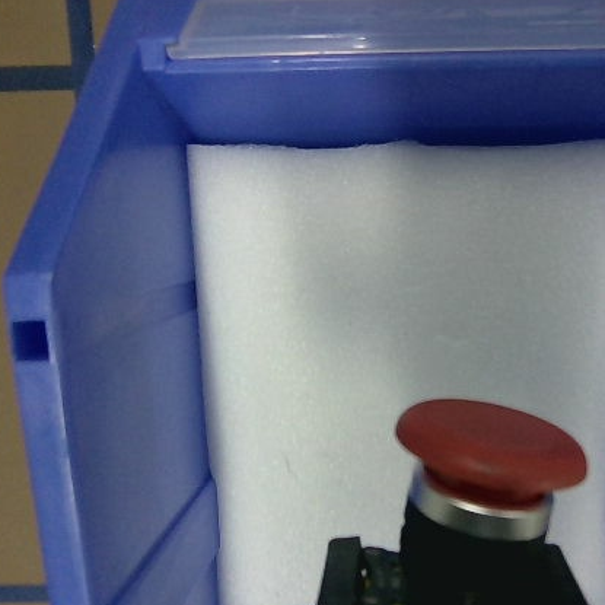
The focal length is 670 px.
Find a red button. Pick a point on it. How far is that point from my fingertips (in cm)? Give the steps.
Where the fingertips would meet: pixel (454, 579), depth ≈ 16.0 cm
Red button: pixel (487, 452), depth ≈ 14.0 cm
Ahead = object depth - fingertip depth = 14.0 - 16.0 = -2.0 cm
Right of the fingertips ≈ 0.5 cm
Down from the fingertips ≈ -3.4 cm
Total distance = √(ahead² + right² + down²) = √((-2.0)² + 0.5² + (-3.4)²) = 4.0 cm
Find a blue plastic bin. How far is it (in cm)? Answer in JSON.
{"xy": [146, 543], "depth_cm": 22.5}
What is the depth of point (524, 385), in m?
0.267
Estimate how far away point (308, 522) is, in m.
0.276
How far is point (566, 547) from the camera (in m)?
0.282
